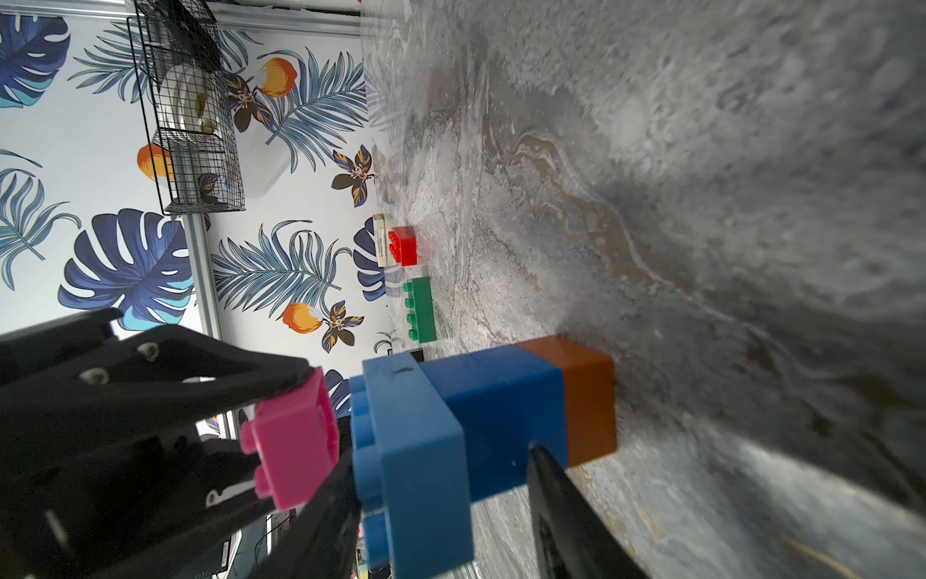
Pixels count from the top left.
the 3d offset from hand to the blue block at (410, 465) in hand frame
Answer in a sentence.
The blue block at (410, 465) is 8 mm left, 27 mm up and 19 mm back.
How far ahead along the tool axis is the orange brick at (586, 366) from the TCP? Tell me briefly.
That'd be 16 mm.
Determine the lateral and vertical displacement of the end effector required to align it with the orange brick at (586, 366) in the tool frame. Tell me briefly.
The offset is 42 mm right and 22 mm up.
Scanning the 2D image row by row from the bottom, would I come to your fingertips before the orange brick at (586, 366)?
Yes.
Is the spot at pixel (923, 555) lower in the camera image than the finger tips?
Yes.
